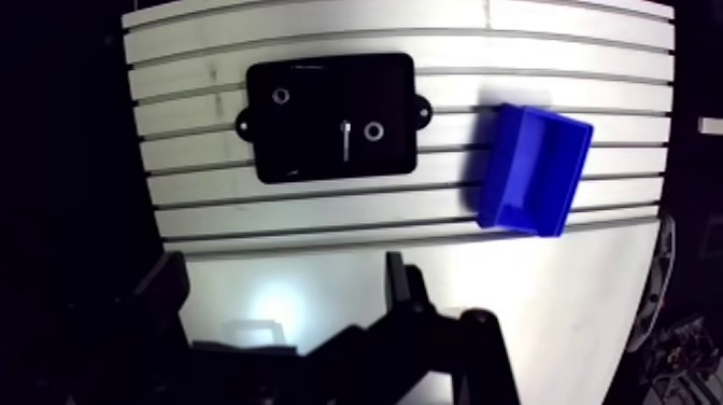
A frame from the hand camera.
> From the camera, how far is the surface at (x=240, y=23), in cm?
The surface at (x=240, y=23) sits about 44.8 cm away.
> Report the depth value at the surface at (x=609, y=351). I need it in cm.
It's roughly 65.9 cm from the lens.
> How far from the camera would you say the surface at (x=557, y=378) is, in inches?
I'd say 26.6 in.
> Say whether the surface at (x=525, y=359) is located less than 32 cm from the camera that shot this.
no
